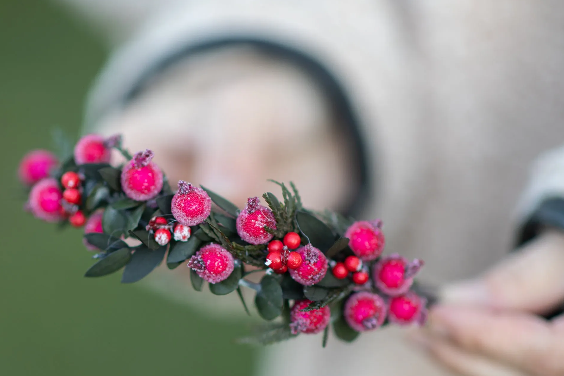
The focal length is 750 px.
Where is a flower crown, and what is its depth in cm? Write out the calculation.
Location: (226, 243)
Endpoints: (19, 171), (426, 308)
Size in pixels = √((426 - 19)² + (308 - 171)²) = 429 px
Real size ≈ 15.0 cm
Depth = focal length × real size / size in pixels = 750 × 15.0 / 429 = 26.2 cm
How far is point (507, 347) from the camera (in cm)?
30.6
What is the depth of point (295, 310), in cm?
26.2
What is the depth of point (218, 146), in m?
0.366
